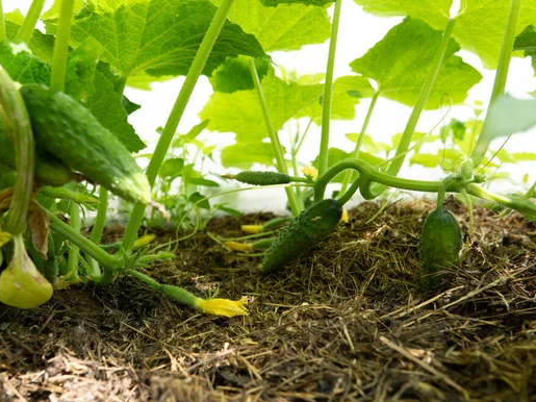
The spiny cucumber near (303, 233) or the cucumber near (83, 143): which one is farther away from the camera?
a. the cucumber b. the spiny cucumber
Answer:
b.
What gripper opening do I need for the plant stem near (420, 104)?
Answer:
0.8 cm.
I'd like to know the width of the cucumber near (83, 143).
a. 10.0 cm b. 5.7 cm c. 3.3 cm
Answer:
c.
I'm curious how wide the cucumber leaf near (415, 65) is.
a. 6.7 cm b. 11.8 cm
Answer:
b.
